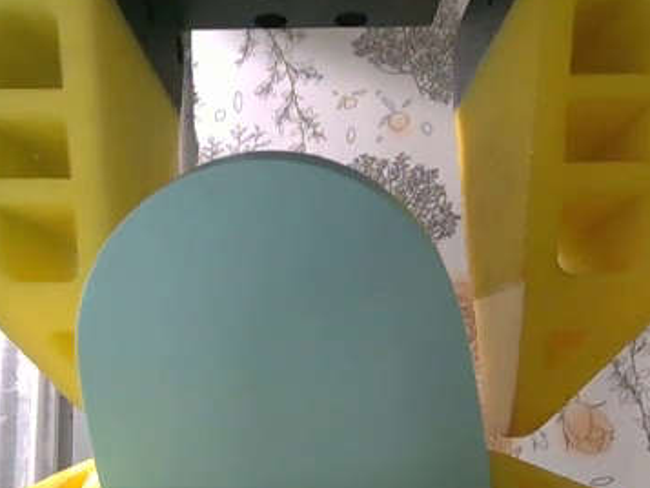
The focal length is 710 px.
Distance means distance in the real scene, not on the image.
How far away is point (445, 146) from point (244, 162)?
25.8 cm

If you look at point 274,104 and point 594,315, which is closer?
point 594,315

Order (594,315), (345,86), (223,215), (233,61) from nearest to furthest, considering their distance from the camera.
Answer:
(223,215) < (594,315) < (345,86) < (233,61)

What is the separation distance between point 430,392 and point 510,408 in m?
0.033

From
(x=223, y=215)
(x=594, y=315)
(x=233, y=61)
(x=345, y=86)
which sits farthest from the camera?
(x=233, y=61)

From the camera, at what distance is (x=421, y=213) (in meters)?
0.309

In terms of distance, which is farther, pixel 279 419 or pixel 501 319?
pixel 501 319

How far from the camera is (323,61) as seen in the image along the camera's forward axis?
347 millimetres

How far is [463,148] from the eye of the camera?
0.402ft

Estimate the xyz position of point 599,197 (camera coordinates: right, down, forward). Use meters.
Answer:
(0.033, -0.006, 0.087)

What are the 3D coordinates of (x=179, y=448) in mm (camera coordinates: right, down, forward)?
(-14, 20, 69)

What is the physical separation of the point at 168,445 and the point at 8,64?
0.051 metres

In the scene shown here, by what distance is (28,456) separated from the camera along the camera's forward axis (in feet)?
1.065

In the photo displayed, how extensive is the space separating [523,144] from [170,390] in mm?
51

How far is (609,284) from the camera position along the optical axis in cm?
8.8

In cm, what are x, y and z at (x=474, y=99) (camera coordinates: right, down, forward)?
(2.4, -2.3, 11.4)

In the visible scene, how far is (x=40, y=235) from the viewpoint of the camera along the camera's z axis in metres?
0.092

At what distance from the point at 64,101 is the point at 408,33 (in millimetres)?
278

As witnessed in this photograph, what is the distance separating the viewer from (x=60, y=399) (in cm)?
33.0

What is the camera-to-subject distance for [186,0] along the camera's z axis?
12.2cm

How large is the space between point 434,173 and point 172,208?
0.254 metres

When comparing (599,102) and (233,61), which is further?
(233,61)

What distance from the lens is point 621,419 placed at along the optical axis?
0.264 meters
